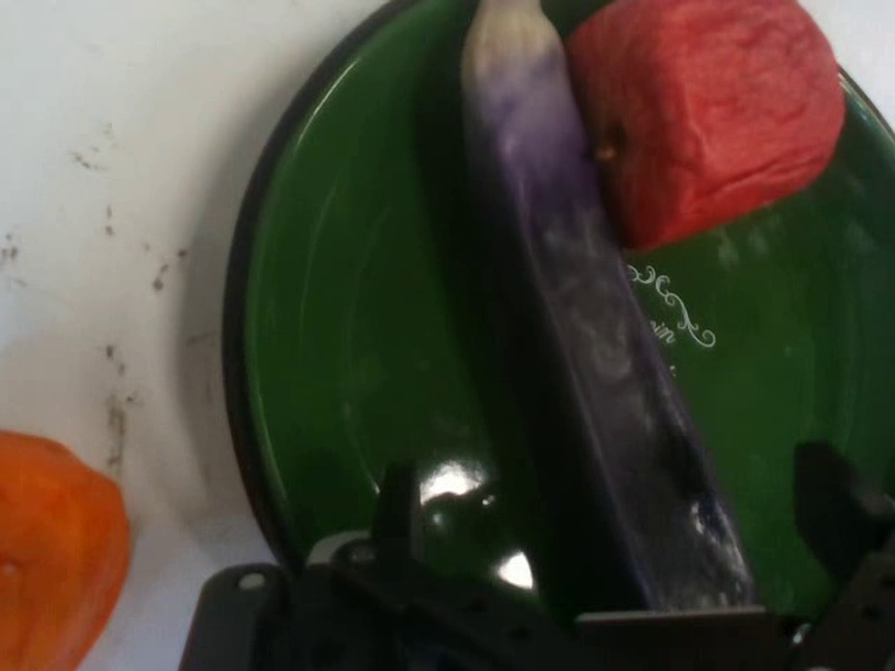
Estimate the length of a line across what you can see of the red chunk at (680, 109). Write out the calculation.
Real size ≈ 6.6 cm
Edge pixels: (596, 137), (835, 59)
Apparent size = sqrt((835 - 596)^2 + (137 - 59)^2) = 251 px
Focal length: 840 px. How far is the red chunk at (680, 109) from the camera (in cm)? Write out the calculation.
Distance = focal length * real size / apparent size = 840 * 6.6 / 251 = 22.1 cm
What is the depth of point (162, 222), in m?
0.220
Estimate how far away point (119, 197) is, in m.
0.218
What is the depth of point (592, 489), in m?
0.214
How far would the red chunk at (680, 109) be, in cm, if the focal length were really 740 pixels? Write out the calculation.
Distance = focal length * real size / apparent size = 740 * 6.6 / 251 = 19.5 cm
